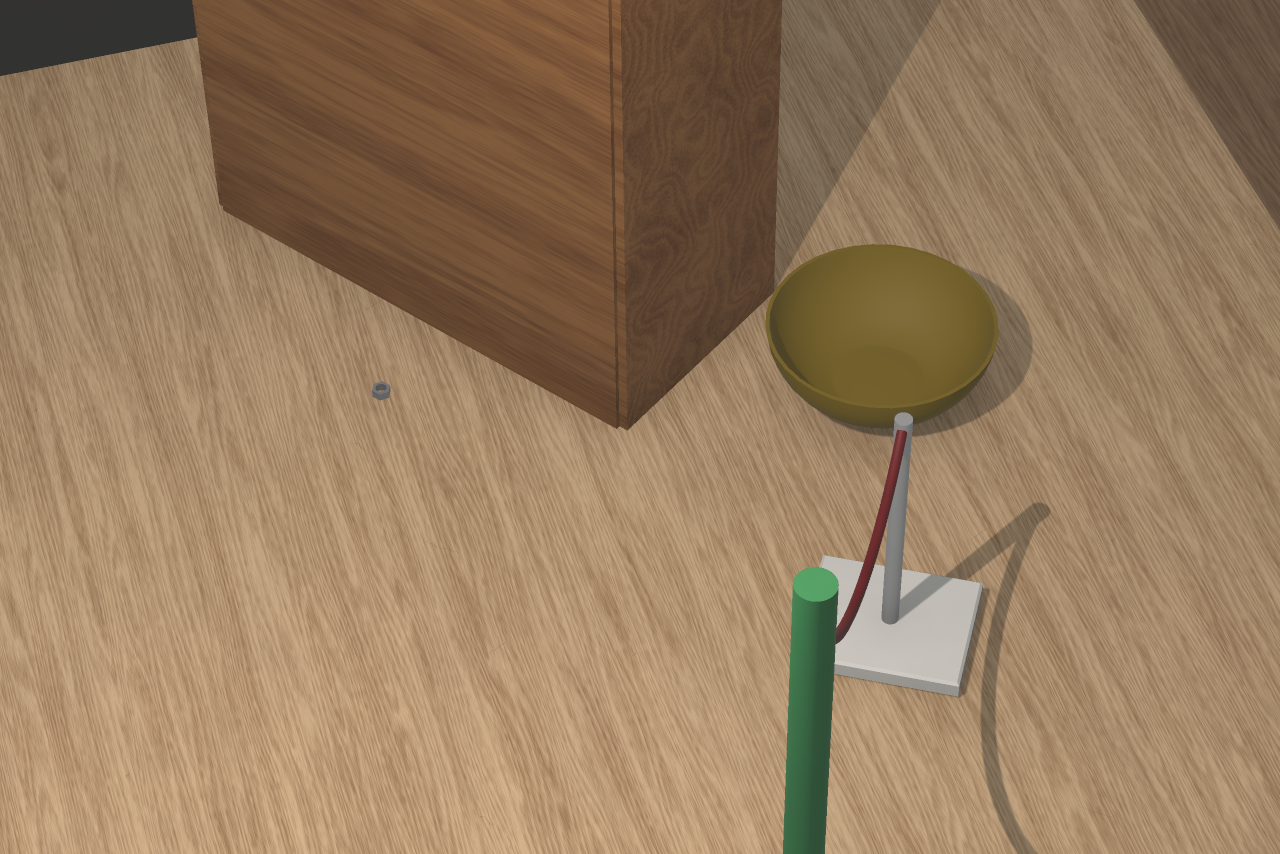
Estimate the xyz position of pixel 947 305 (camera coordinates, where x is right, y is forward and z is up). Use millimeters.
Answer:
(239, 2637, 94)

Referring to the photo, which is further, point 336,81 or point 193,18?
point 193,18

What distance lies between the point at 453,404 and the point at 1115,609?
53.2cm

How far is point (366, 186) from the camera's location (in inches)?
102.82

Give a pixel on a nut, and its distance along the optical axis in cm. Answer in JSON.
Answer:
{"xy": [381, 387], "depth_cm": 262.2}

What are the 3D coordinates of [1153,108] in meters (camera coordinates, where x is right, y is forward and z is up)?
(0.430, 2.843, 0.267)

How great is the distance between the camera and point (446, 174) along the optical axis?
2.534 meters

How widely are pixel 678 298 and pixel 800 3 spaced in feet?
1.571

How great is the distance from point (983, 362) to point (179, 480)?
0.615 m

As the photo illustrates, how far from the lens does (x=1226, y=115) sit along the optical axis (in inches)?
165.40

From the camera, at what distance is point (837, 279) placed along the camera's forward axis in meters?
2.647

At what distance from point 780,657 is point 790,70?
2.117 ft

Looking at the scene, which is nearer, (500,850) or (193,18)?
(500,850)

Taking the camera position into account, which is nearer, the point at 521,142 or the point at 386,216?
the point at 521,142

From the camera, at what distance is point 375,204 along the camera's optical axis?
2619mm

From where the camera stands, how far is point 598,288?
249.8cm

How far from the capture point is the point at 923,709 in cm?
240.3

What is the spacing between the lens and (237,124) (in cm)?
267.5
